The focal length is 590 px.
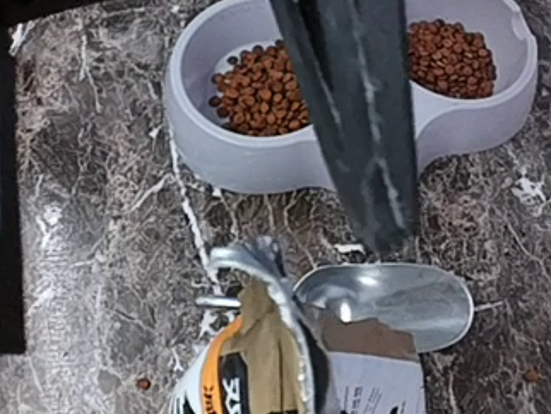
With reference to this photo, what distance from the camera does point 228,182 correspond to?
16.77 inches

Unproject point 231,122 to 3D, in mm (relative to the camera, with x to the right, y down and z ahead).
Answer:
(-33, -64, 442)

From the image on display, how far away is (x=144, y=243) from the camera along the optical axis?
0.422 meters

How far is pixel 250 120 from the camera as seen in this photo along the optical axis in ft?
1.430

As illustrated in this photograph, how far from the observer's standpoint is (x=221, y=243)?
42.2 cm

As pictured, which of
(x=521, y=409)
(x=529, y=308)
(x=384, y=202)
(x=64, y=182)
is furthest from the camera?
(x=64, y=182)

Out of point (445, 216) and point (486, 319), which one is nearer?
point (486, 319)

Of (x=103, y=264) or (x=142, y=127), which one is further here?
(x=142, y=127)

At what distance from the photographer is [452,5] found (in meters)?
0.466

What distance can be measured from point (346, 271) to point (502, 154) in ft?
0.559

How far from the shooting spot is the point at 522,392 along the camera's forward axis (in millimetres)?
379

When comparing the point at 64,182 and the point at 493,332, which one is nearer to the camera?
the point at 493,332

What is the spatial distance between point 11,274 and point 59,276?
14.24 inches

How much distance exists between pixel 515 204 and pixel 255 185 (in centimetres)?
20.1

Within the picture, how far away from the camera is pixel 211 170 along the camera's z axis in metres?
0.423

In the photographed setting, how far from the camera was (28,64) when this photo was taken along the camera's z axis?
47.7 cm

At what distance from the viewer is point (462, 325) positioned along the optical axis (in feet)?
1.107

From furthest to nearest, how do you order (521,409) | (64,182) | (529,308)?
(64,182)
(529,308)
(521,409)

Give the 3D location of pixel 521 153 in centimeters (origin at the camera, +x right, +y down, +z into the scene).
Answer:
(19.8, -4.1, 44.3)

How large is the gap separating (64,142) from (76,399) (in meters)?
0.200

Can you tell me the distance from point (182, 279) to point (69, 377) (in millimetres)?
108

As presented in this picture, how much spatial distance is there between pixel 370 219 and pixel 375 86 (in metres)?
0.017

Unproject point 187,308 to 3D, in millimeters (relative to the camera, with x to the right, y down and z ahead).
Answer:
(-62, 72, 406)
